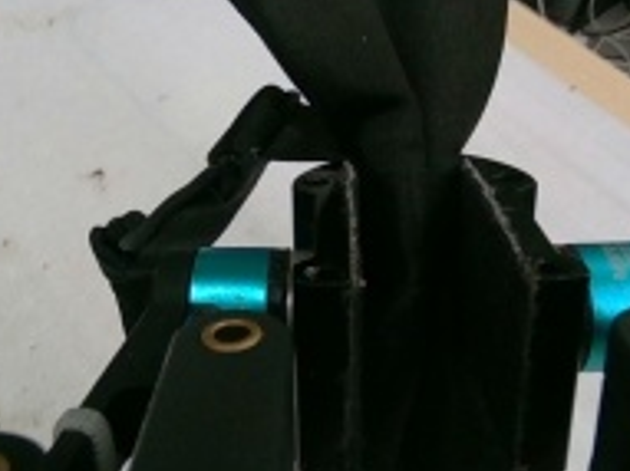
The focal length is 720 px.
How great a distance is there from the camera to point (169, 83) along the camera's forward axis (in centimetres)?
36.4

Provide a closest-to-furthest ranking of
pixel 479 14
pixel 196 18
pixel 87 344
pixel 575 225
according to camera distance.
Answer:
pixel 479 14
pixel 87 344
pixel 575 225
pixel 196 18

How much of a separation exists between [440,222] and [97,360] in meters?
0.20

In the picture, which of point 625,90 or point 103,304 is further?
point 625,90

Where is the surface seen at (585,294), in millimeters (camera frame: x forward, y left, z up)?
(76, -29, -6)

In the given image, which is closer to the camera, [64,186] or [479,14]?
[479,14]

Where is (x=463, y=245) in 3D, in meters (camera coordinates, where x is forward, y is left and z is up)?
(0.100, -0.021, -0.001)

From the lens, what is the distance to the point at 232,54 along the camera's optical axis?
0.38 meters

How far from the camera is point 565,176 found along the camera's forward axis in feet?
1.17

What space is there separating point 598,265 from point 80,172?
276mm

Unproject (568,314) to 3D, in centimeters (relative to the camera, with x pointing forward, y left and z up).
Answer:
(7.7, -2.7, -0.8)

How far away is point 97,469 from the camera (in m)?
0.07

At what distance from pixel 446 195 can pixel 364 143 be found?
0.01 m

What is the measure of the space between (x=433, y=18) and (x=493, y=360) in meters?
0.05

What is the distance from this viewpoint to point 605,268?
0.08 m

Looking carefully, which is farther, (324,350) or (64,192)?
(64,192)

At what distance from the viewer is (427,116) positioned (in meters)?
0.11

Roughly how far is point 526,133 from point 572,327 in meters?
0.31

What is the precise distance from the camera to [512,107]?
38.3 cm

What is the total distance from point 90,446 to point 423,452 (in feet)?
0.19

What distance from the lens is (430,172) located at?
0.351ft

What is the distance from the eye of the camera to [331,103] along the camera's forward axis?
104 mm

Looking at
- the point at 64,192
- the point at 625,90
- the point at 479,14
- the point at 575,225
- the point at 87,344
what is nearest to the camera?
the point at 479,14
